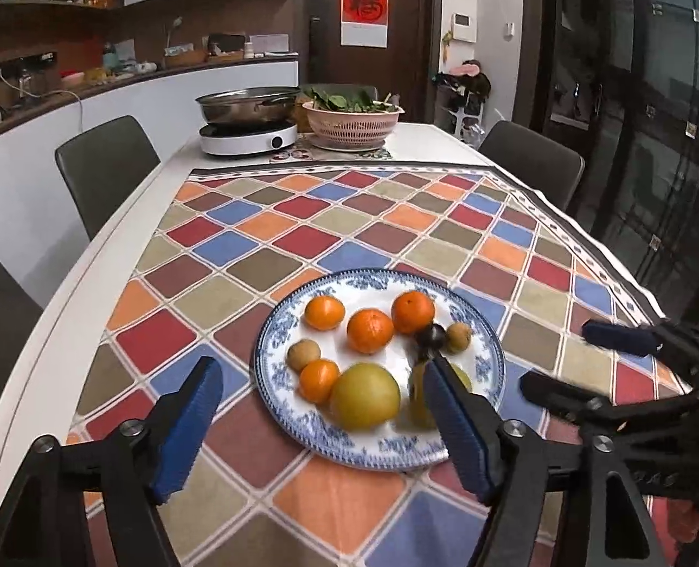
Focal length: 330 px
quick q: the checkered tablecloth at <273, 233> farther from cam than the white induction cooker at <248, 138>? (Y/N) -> N
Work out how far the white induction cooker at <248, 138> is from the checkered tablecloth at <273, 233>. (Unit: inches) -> 13.8 inches
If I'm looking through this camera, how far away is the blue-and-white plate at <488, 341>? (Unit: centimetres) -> 29.2 centimetres
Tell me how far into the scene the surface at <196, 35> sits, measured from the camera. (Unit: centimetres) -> 147.4 centimetres
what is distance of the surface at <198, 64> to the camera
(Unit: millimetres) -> 1452 millimetres
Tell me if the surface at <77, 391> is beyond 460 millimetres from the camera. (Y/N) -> N
